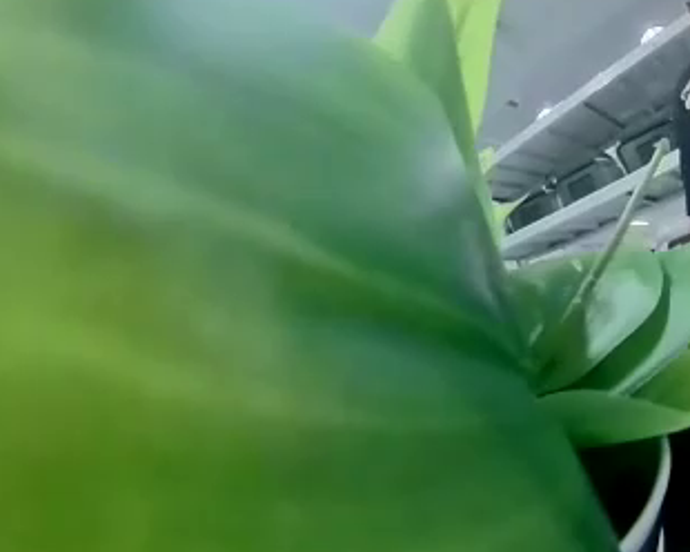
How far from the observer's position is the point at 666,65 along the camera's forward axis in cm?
76.5

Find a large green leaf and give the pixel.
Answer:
(170, 359)

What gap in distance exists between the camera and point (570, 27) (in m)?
1.552

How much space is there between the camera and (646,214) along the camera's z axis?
1258 millimetres

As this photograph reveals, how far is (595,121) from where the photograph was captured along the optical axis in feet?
3.878

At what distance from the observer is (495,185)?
6.153 ft

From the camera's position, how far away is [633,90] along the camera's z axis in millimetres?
936
